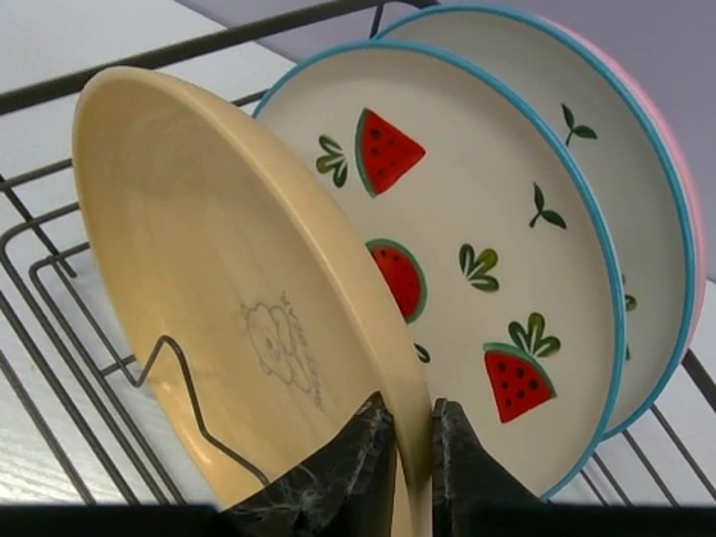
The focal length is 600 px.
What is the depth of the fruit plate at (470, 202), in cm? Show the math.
Real span ≈ 16.7 cm
Opposite edges: (354, 43), (602, 434)
Span in pixels = √((602 − 354)² + (434 − 43)²) = 463 px
Depth = focal length × real span ÷ span in pixels = 600 × 16.7 ÷ 463 = 21.6 cm
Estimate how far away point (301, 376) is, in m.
0.200
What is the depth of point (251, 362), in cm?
21.4
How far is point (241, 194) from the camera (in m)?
0.179
